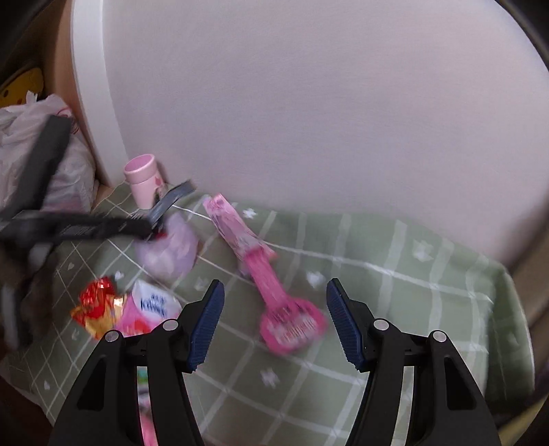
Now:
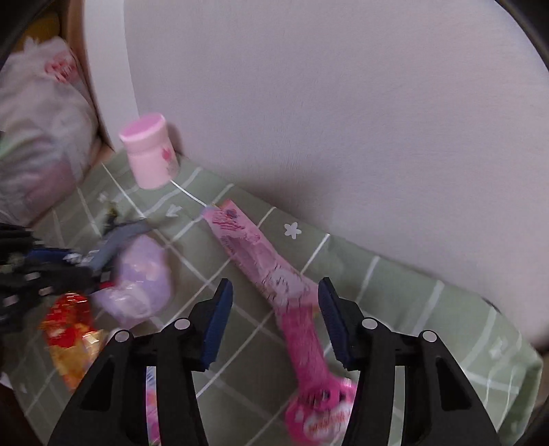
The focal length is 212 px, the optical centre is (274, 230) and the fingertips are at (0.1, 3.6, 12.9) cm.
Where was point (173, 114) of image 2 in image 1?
[159, 153]
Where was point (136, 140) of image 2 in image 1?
[135, 172]
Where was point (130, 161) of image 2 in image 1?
[132, 188]
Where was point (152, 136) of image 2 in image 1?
[147, 168]
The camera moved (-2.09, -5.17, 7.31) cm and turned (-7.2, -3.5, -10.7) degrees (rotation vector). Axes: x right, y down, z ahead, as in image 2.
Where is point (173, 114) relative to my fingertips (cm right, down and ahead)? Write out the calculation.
Match in image 1: (159, 153)
Lens distortion: too large to triangulate
Depth by eye ≈ 18.2 cm
Right of the camera ≈ -10.9 cm
Down from the camera ≈ -12.5 cm
Offset = (right, down, depth) - fingertips = (-10.9, -12.5, 18.2) - (0.1, 3.6, 12.9) = (-11.0, -16.1, 5.3) cm
Between the fingers? no
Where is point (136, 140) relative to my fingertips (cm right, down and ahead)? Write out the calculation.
Match in image 1: (135, 172)
Lens distortion: too large to triangulate
Depth by eye ≈ 15.3 cm
Right of the camera ≈ -12.9 cm
Down from the camera ≈ -8.4 cm
Offset = (right, down, depth) - fingertips = (-12.9, -8.4, 15.3) - (0.1, 3.6, 12.9) = (-13.0, -12.0, 2.4) cm
Between the fingers? no
